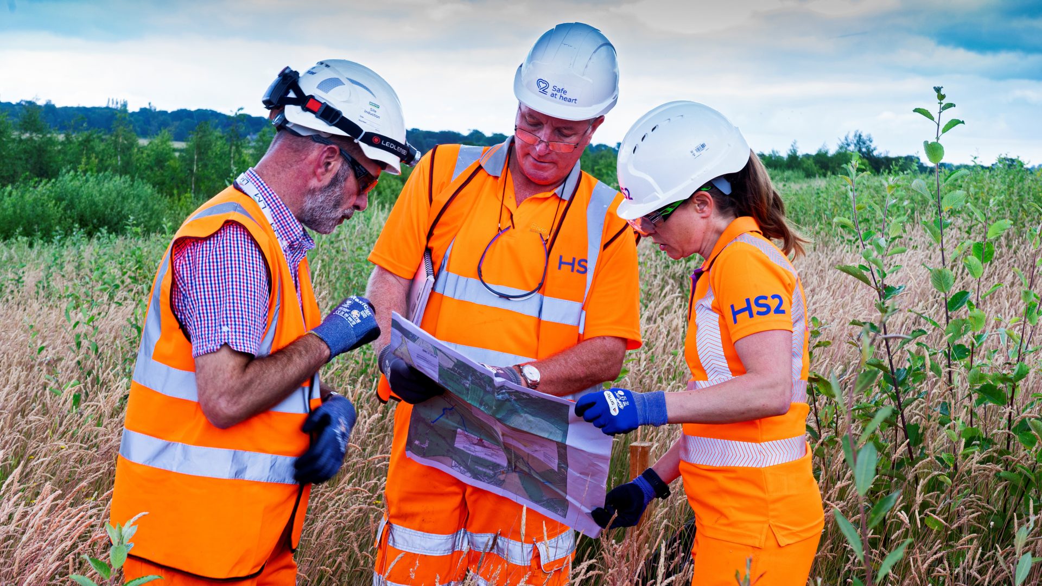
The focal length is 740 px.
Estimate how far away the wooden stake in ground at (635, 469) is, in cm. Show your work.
Opposite edges: (643, 441), (637, 525)
Real size ≈ 33.0 cm
Size in the image = √((643 - 637)² + (525 - 441)²) = 84 px
Depth = focal length · real size / size in the image = 740 · 33.0 / 84 = 290.7 cm
